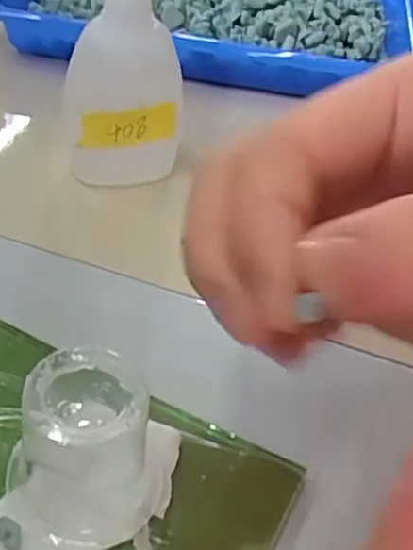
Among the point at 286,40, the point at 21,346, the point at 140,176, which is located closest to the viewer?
the point at 21,346

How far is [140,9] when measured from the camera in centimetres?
23.3

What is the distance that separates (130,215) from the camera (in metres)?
0.265

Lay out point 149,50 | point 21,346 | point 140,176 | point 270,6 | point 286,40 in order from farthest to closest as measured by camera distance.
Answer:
point 270,6 → point 286,40 → point 140,176 → point 149,50 → point 21,346

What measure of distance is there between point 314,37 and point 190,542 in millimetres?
246

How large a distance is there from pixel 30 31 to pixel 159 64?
11.8 centimetres

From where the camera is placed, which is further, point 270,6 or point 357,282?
point 270,6

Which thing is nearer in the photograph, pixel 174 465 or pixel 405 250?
pixel 405 250

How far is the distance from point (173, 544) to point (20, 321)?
0.093 meters

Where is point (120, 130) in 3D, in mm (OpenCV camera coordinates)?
(-32, -54, 254)

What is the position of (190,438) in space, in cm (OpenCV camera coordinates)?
(-0.4, 4.4, 18.6)

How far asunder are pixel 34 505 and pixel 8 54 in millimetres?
251

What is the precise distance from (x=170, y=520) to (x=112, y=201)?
0.446ft

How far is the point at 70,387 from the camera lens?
151 mm

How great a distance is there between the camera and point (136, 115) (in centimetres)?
25.2

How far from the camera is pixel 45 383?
0.493ft

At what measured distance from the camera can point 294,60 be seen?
0.312m

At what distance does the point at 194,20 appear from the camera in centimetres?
34.9

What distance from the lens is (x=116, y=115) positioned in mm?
250

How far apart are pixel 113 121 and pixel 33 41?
11.0cm

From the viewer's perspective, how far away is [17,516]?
159 millimetres

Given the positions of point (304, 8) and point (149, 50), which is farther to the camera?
point (304, 8)

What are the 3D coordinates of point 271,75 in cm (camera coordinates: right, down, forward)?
(2.9, -9.1, 31.7)
